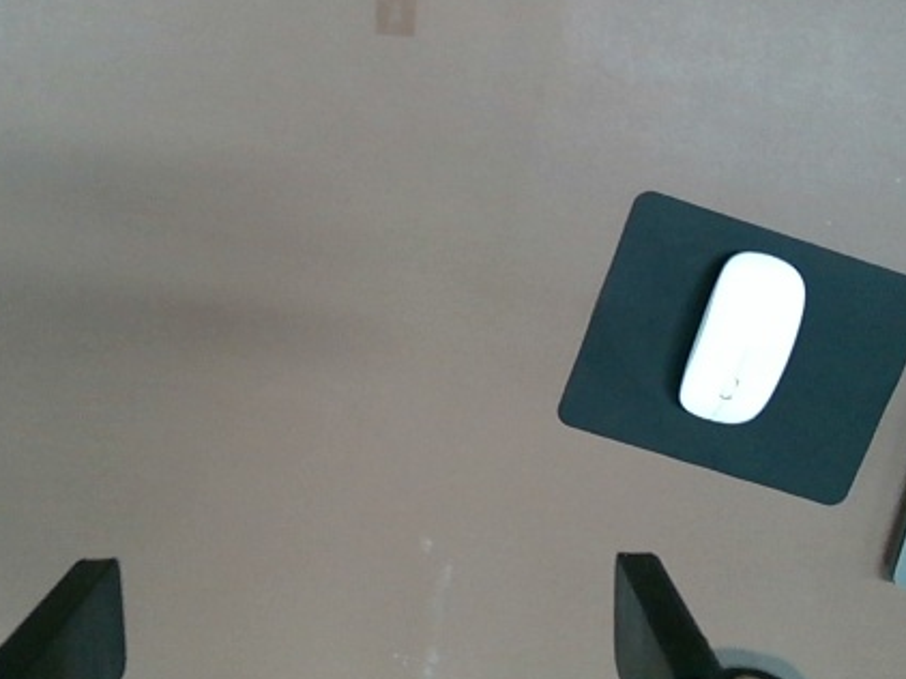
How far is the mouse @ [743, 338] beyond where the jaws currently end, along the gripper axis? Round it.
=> The mouse @ [743, 338] is 35 cm ahead.
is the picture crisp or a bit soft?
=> a bit soft and grainy
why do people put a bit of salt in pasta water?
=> people salt pasta water so the pasta picks up some flavour as it cooks.
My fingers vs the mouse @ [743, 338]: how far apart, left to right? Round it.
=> Probably 21 cm right.
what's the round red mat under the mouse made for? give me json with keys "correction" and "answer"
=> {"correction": "the mat isn't round or red, it's a dark rectangle with rounded corners", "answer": "it looks like a mouse pad"}
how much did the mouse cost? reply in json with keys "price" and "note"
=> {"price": null, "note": "can't tell the price from a photo"}
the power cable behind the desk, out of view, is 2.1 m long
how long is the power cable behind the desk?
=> the power cable is 2.1 m long.
